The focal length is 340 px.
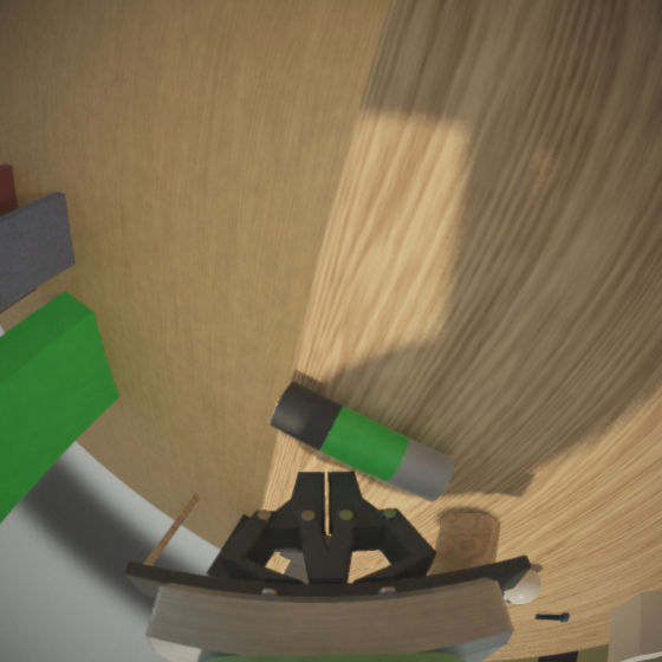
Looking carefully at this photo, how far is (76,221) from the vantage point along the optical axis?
1.192 meters

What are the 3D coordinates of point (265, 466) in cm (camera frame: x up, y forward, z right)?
(-67.9, 161.9, -32.9)

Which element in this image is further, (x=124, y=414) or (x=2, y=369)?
(x=124, y=414)

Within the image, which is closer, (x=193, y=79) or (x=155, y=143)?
(x=193, y=79)

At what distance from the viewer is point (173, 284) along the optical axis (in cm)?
113.9

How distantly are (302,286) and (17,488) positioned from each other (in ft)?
6.412

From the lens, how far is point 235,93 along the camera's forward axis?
68.6 centimetres

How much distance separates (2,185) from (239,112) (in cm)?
174.8

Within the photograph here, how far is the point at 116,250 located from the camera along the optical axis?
3.845 feet

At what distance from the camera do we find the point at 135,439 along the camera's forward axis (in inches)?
92.05

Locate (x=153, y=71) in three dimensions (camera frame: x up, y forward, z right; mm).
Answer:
(751, 704, -515)

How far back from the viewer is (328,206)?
77.8 centimetres

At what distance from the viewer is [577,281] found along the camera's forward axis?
0.226 feet

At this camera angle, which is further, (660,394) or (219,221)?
(219,221)

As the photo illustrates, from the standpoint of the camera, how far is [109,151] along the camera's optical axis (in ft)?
3.014

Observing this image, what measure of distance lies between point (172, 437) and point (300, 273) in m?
1.608

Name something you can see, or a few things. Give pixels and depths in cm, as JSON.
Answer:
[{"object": "bolt", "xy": [553, 617], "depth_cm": 18.1}, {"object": "bulb", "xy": [524, 589], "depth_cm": 13.4}, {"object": "battery", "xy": [362, 442], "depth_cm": 10.9}]

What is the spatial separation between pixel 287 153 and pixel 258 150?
0.273 ft
